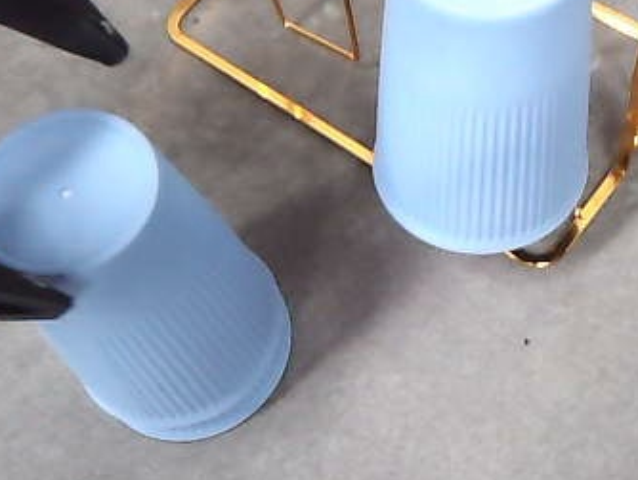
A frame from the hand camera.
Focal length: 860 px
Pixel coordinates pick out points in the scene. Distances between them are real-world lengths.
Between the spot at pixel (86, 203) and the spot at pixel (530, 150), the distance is 5in.
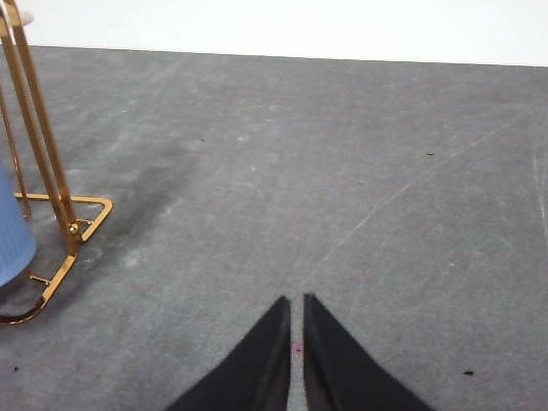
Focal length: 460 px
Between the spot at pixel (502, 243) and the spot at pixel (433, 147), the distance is 6in.
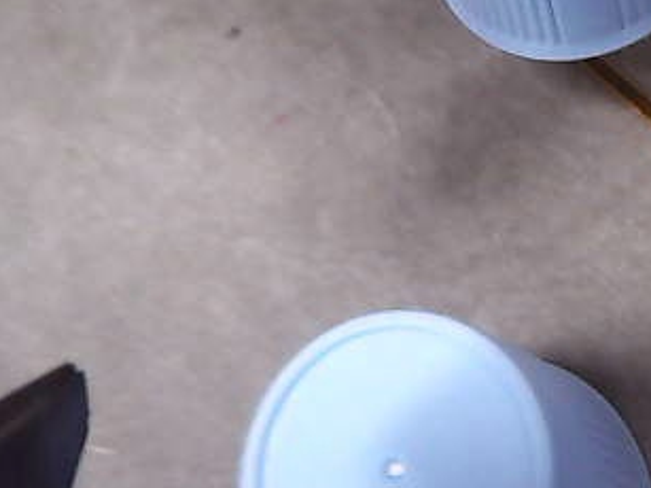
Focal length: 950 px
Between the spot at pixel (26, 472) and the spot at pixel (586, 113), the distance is 9in.
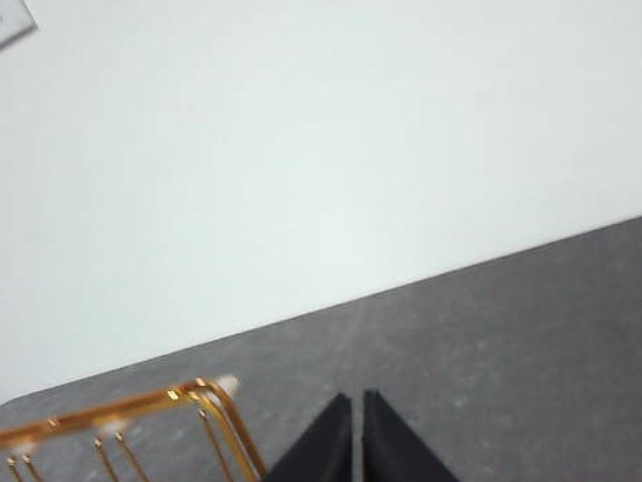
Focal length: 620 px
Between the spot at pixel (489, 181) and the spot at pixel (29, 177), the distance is 25in.
